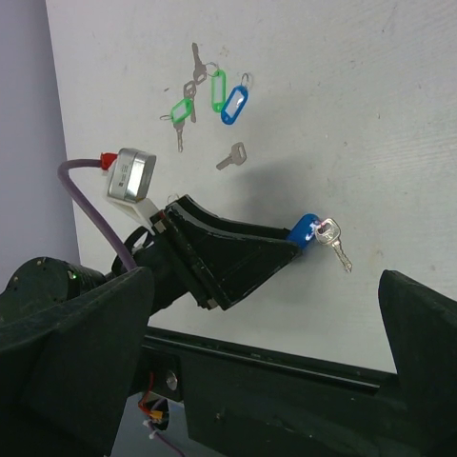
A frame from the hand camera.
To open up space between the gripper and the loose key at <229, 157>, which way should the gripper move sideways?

right

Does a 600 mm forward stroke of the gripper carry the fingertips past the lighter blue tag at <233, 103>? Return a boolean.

true

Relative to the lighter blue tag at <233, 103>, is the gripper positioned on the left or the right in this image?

right

